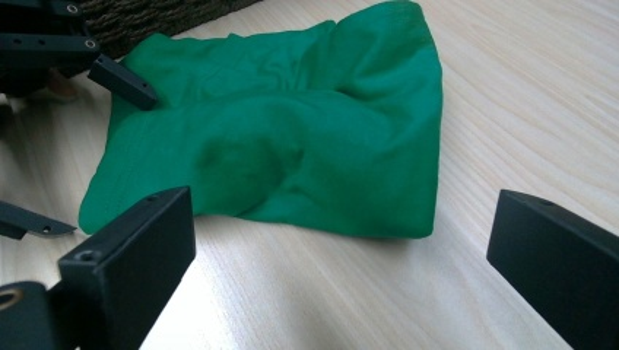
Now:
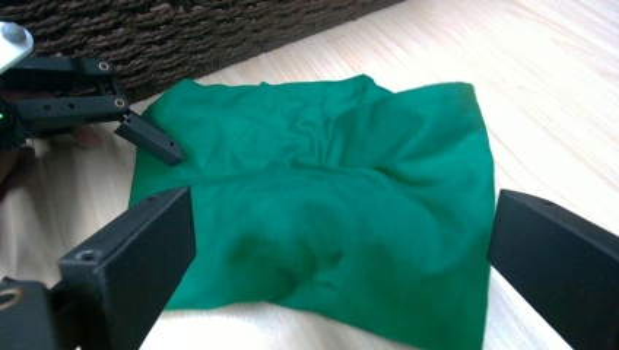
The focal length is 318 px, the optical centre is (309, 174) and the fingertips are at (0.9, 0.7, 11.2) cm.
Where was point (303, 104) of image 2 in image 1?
[270, 50]
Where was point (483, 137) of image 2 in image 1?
[433, 51]
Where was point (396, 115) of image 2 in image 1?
[351, 36]
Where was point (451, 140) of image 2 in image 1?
[403, 55]
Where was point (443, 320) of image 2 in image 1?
[396, 194]
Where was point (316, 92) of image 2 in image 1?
[282, 41]
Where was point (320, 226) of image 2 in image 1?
[282, 130]
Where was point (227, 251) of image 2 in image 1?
[196, 157]
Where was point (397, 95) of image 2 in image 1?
[350, 17]
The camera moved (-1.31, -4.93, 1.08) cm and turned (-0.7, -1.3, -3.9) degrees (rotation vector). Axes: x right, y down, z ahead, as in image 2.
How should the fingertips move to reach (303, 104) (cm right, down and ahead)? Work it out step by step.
In image 1: (270, 50)
Lens distortion: small
Without the rotation = (270, 50) rotated by (0.7, 1.3, 3.9) degrees = (286, 44)
Parallax in y = 44 - 104 = -60 px
Pixels from centre = 44 - 174 = -130 px
Depth = (focal length * move down - pixels from centre * move ahead) / parallax = (318 * (-4.93) - (-130) * 1.08) / (-60) = (-1567.74 - (-140.4)) / (-60) = -1427.34 / (-60) = 23.8 cm
Right of the camera = (x - centre x) * depth / focal length = (303 - 309) * 23.8 / 318 = -0.4 cm
Down from the camera = (y - centre y) * depth / focal length = (104 - 174) * 23.8 / 318 = -5.2 cm
Offset = (right, down, depth) - fingertips = (-0.4, -5.2, 23.8) - (0.9, 0.7, 11.2) = (-1.3, -5.9, 12.6) cm
If I closed now, would that point be between the fingertips? no
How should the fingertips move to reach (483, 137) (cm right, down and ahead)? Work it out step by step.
In image 1: (433, 51)
Lens distortion: small
Without the rotation = (433, 51) rotated by (0.7, 1.3, 3.9) degrees = (450, 54)
Parallax in y = 54 - 137 = -83 px
Pixels from centre = 54 - 174 = -120 px
Depth = (focal length * move down - pixels from centre * move ahead) / parallax = (318 * (-4.93) - (-120) * 1.08) / (-83) = (-1567.74 - (-129.6)) / (-83) = -1438.14 / (-83) = 17.3 cm
Right of the camera = (x - centre x) * depth / focal length = (483 - 309) * 17.3 / 318 = 9.5 cm
Down from the camera = (y - centre y) * depth / focal length = (137 - 174) * 17.3 / 318 = -2.0 cm
Offset = (right, down, depth) - fingertips = (9.5, -2.0, 17.3) - (0.9, 0.7, 11.2) = (8.6, -2.7, 6.1) cm
If I closed now, would that point be between the fingertips? no
